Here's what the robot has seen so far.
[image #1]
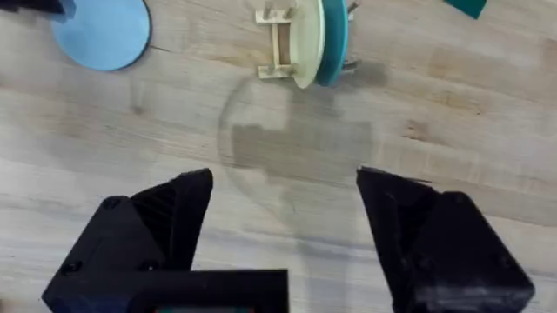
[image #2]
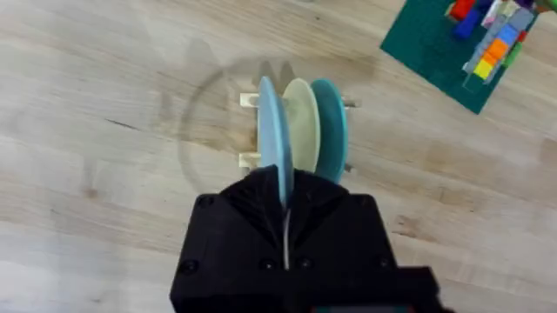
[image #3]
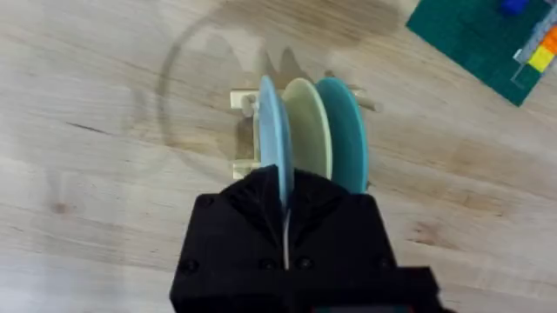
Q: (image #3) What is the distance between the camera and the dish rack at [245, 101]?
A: 277 millimeters
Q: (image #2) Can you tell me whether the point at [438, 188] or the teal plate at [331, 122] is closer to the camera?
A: The teal plate at [331, 122]
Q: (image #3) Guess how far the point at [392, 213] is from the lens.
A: 360 millimeters
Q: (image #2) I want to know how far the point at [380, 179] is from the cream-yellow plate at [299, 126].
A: 164 millimeters
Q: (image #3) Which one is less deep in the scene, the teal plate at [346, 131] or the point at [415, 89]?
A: The teal plate at [346, 131]
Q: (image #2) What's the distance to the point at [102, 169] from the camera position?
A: 350 millimeters
